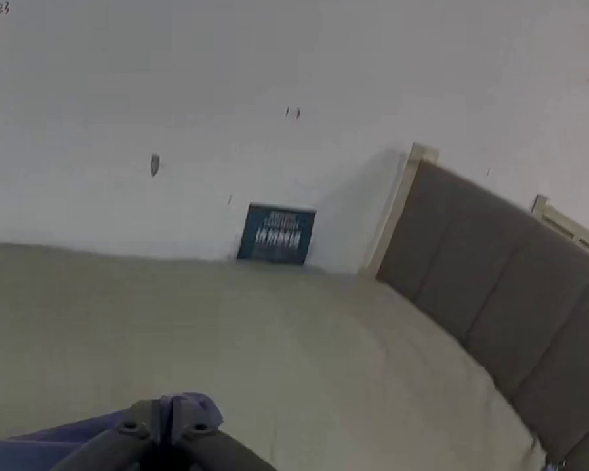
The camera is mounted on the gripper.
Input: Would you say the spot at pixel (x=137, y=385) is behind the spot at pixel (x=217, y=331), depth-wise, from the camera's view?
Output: No
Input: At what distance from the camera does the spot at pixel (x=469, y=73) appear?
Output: Around 0.945 m
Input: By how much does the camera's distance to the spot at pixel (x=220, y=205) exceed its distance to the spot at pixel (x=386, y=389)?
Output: Around 0.252 m
